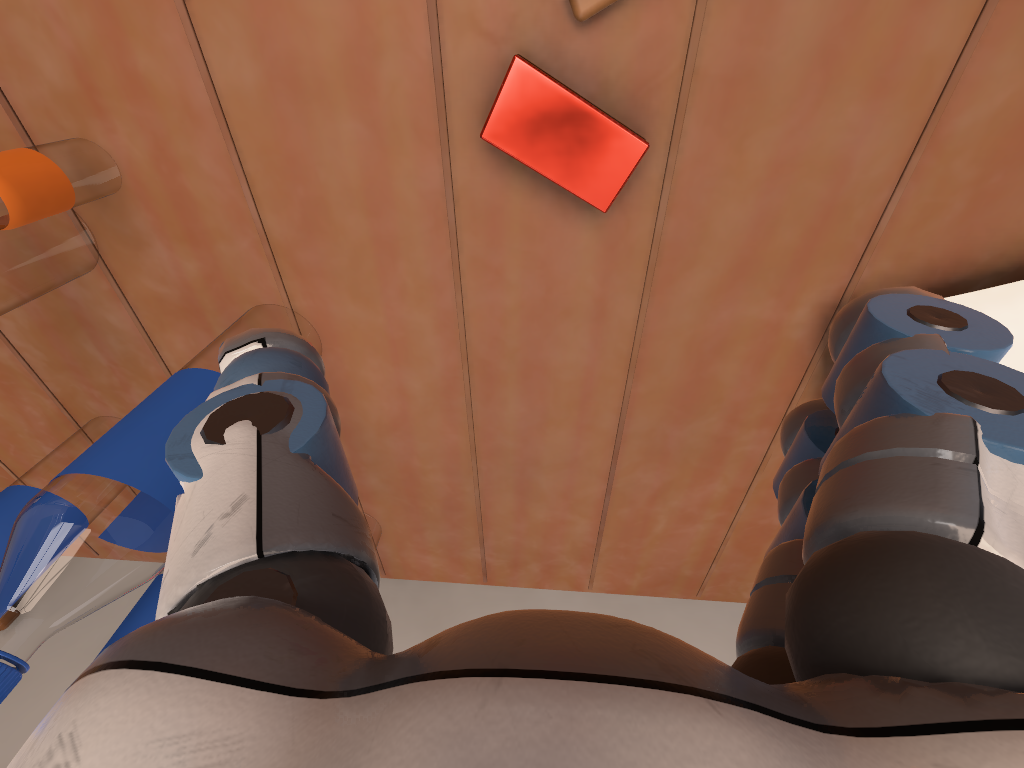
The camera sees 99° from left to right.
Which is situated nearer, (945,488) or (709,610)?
(945,488)

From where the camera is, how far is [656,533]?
56.9 cm

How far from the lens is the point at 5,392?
0.50m

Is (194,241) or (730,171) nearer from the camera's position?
(730,171)

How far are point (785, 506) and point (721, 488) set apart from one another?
0.46m

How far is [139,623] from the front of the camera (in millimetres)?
469

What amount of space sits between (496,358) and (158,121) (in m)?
0.31

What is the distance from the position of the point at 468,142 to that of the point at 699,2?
0.16 m

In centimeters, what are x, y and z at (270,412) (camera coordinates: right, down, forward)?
(-4.3, 0.5, 7.9)

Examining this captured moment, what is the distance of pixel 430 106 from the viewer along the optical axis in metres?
0.30

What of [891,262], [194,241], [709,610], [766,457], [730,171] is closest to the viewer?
[730,171]

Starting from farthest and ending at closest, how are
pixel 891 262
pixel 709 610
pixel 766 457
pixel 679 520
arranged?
pixel 709 610 > pixel 679 520 > pixel 766 457 > pixel 891 262

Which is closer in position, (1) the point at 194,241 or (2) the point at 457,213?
(2) the point at 457,213

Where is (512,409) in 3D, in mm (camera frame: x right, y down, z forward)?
(1, 26, 459)

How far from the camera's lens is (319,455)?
7.9 centimetres

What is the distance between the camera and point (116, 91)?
0.31 m

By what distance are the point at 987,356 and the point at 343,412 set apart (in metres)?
0.49

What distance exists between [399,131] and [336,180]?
0.06 meters

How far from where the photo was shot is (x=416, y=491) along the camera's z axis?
554 mm

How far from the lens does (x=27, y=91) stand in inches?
12.29

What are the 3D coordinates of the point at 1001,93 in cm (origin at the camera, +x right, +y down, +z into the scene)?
(30.1, -17.9, 27.1)

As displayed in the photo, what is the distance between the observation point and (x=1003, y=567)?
41mm

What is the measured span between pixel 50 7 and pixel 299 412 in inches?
16.04
